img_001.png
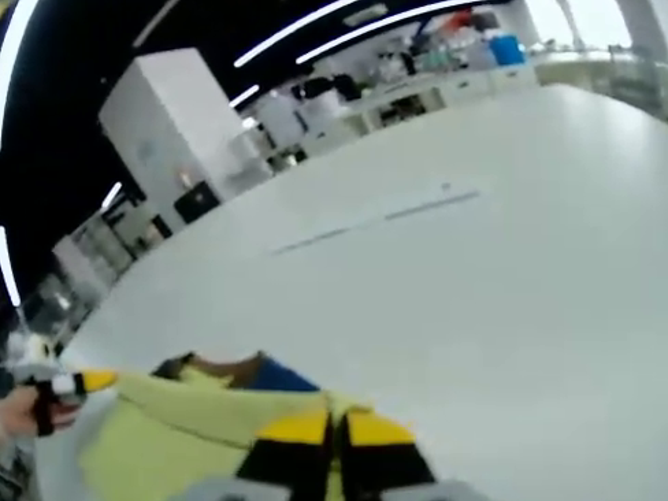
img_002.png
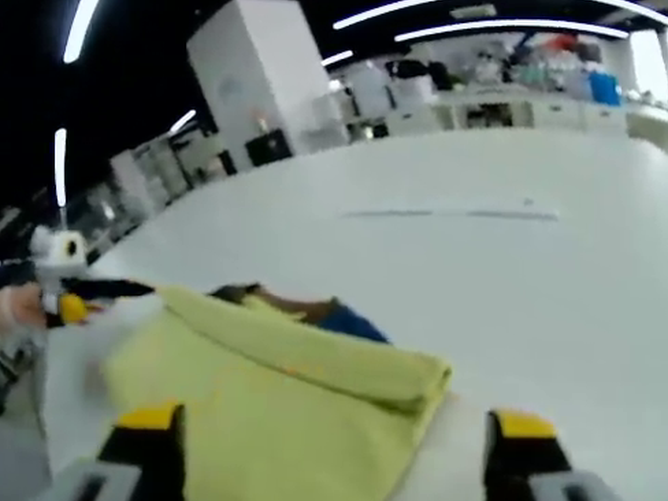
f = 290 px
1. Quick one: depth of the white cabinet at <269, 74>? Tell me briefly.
About 238.3cm from the camera.
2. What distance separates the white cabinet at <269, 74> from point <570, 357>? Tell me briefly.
298.4cm or so.
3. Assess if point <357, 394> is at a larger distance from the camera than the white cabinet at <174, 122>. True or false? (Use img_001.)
False.
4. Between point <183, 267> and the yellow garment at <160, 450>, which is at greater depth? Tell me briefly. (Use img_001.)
Point <183, 267>.
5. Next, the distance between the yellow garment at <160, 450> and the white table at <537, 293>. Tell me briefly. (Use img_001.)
It comes to 31.2cm.
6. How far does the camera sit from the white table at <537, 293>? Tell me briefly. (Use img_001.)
It's about 15.1cm away.
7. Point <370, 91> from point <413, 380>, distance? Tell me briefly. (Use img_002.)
Roughly 246.0cm in a straight line.
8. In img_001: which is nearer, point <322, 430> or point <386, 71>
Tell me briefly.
Point <322, 430> is closest.
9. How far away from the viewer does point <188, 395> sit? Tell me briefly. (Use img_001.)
Estimated at 18.5cm.
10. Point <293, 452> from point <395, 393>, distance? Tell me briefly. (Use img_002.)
Estimated: 7.1cm.
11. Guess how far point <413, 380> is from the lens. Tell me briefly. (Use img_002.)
Around 15.3cm.
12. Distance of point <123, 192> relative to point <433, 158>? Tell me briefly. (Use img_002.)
Somewhere around 604.0cm.
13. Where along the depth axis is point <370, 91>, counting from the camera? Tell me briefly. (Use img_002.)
214.0cm.
